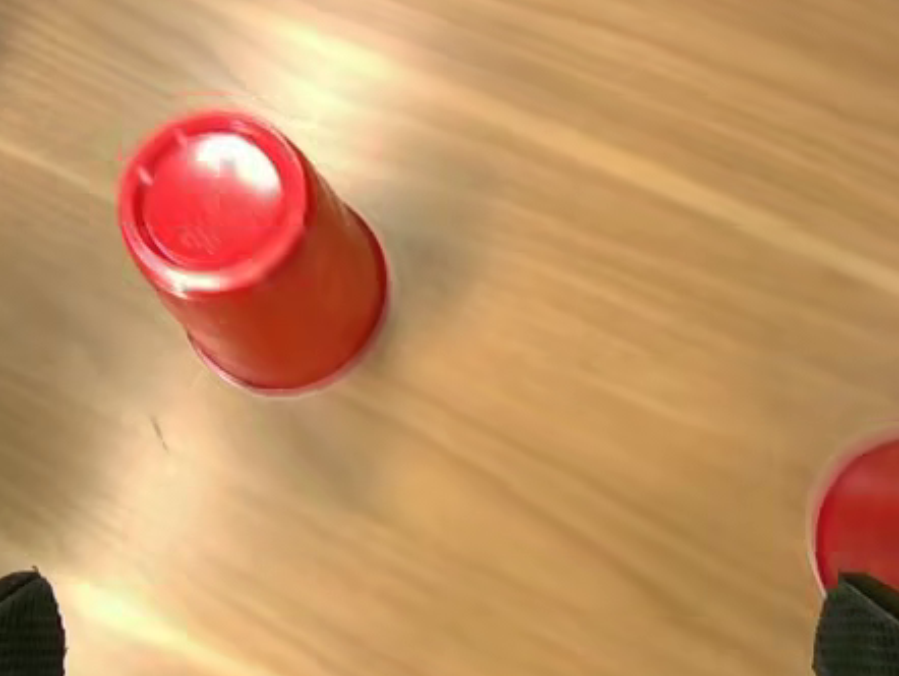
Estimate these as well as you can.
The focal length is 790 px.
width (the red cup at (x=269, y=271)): 7 cm
